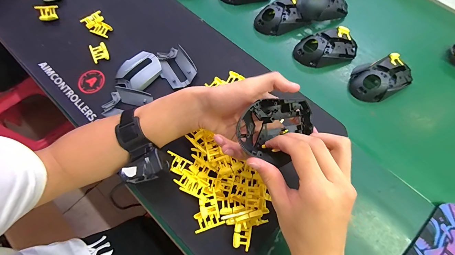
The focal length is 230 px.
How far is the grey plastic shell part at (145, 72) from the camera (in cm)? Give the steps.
Edge pixels: (118, 84), (152, 53)
True span ≈ 8.3 cm
Span in pixels = sqrt((152 - 118)^2 + (84 - 53)^2) = 46 px
Depth = focal length * true span / span in pixels = 230 * 8.3 / 46 = 41.5 cm
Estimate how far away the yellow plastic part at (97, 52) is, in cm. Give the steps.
Edge pixels: (90, 45), (96, 64)
True span ≈ 3.8 cm
Span in pixels = sqrt((96 - 90)^2 + (64 - 45)^2) = 20 px
Depth = focal length * true span / span in pixels = 230 * 3.8 / 20 = 43.7 cm
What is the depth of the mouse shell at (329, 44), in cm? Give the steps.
Edge pixels: (292, 56), (354, 40)
True span ≈ 12.0 cm
Span in pixels = sqrt((354 - 292)^2 + (56 - 40)^2) = 64 px
Depth = focal length * true span / span in pixels = 230 * 12.0 / 64 = 43.1 cm
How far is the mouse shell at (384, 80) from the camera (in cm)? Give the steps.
Edge pixels: (349, 91), (409, 67)
True span ≈ 11.6 cm
Span in pixels = sqrt((409 - 349)^2 + (91 - 67)^2) = 65 px
Depth = focal length * true span / span in pixels = 230 * 11.6 / 65 = 41.0 cm
